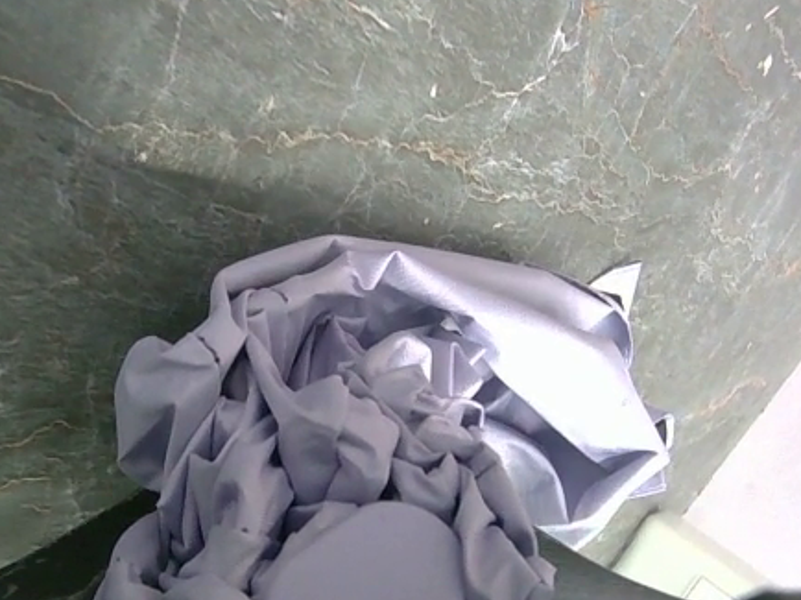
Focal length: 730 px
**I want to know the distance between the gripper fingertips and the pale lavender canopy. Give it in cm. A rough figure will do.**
5 centimetres

